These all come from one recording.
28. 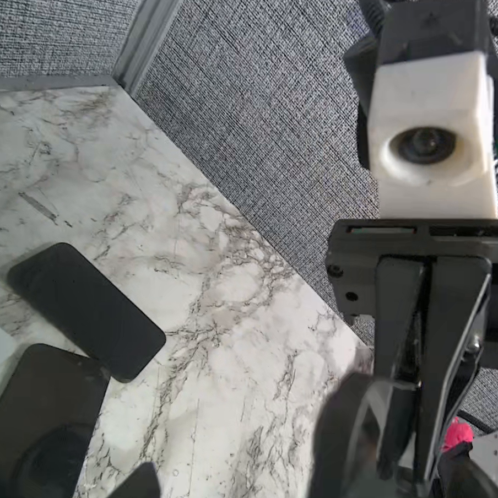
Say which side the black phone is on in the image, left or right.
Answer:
Left
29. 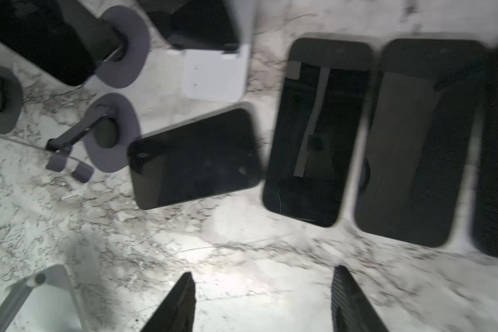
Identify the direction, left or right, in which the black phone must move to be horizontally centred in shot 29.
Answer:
Left
